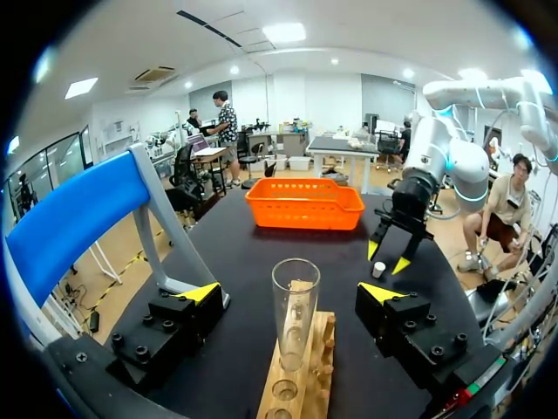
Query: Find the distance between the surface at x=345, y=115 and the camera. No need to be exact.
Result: Somewhere near 432 cm.
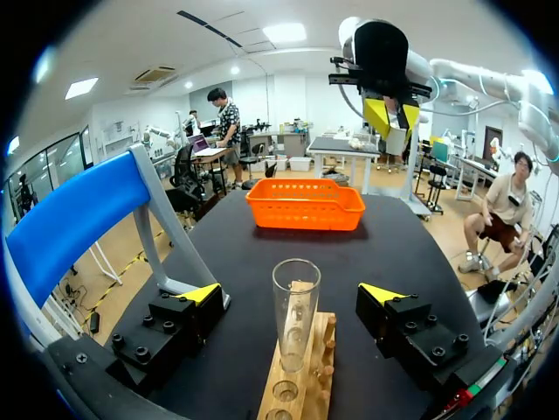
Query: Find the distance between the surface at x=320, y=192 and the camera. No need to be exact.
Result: Somewhere near 55 cm.
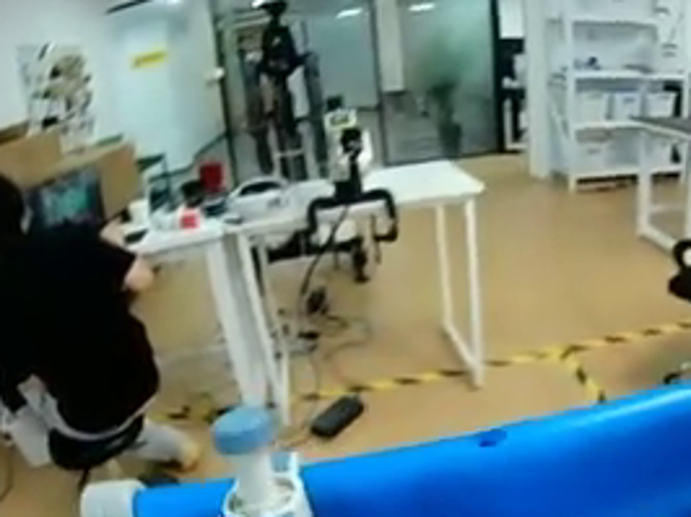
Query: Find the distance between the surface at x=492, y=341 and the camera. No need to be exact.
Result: Somewhere near 222 cm.
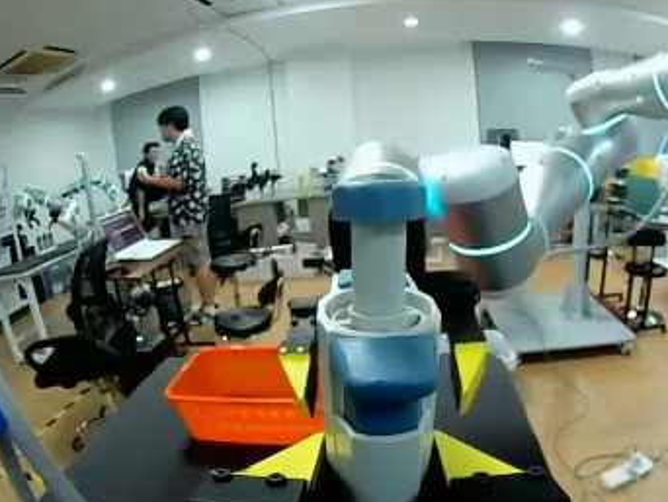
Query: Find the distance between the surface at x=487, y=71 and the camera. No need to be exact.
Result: Somewhere near 472 cm.
